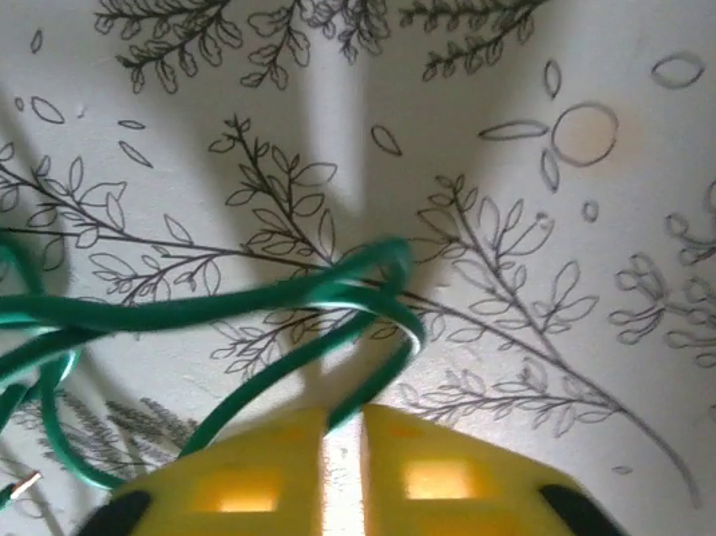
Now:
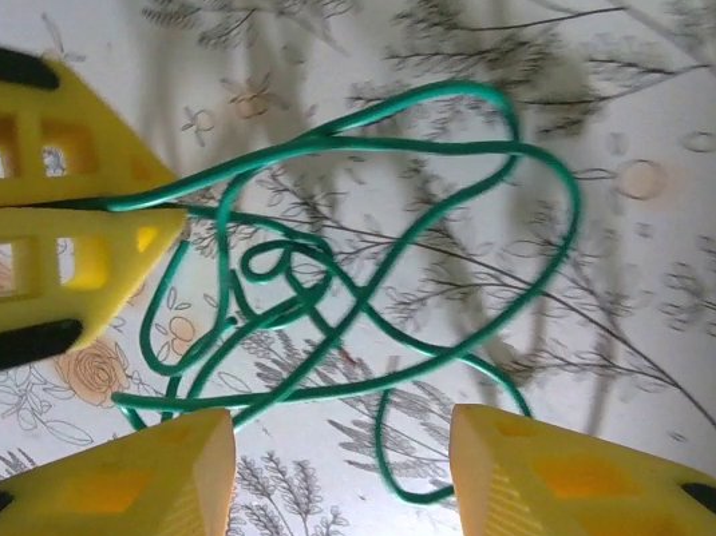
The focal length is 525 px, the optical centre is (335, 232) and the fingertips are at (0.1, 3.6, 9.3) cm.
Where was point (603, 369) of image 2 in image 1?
[532, 402]
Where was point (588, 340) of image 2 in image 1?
[510, 367]
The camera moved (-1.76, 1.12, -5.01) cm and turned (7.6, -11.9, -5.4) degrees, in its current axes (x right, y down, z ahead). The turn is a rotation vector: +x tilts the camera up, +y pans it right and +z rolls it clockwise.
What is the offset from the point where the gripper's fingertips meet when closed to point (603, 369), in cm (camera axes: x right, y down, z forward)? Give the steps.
Same point in image 1: (532, 402)
Lens distortion: small
Corrected for the turn = (532, 402) rotated by (-7.6, 11.9, 5.4) degrees = (662, 534)
Parallax in y = 534 − 369 = 165 px
Pixels from centre = 534 − 232 = 302 px
Depth = (focal length × move down − pixels from centre × move ahead) / parallax = (525 × 1.12 − 302 × (-5.01)) / 165 = (588 − (-1513.02)) / 165 = 2101.02 / 165 = 12.7 cm
Right of the camera = (x − centre x) × depth / focal length = (603 − 335) × 12.7 / 525 = 6.5 cm
Down from the camera = (y − centre y) × depth / focal length = (369 − 232) × 12.7 / 525 = 3.3 cm
Offset = (right, down, depth) − fingertips = (6.5, 3.3, 12.7) − (0.1, 3.6, 9.3) = (6.4, -0.3, 3.4) cm
Would closing now pinch that exact spot? no
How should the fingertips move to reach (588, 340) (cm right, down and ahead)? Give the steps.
Same point in image 1: (510, 367)
Lens distortion: small
Corrected for the turn = (510, 367) rotated by (-7.6, 11.9, 5.4) degrees = (635, 487)
Parallax in y = 487 − 340 = 147 px
Pixels from centre = 487 − 232 = 255 px
Depth = (focal length × move down − pixels from centre × move ahead) / parallax = (525 × 1.12 − 255 × (-5.01)) / 147 = (588 − (-1277.55)) / 147 = 1865.55 / 147 = 12.7 cm
Right of the camera = (x − centre x) × depth / focal length = (588 − 335) × 12.7 / 525 = 6.1 cm
Down from the camera = (y − centre y) × depth / focal length = (340 − 232) × 12.7 / 525 = 2.6 cm
Offset = (right, down, depth) − fingertips = (6.1, 2.6, 12.7) − (0.1, 3.6, 9.3) = (6.0, -1.0, 3.4) cm
Would closing now pinch that exact spot? no
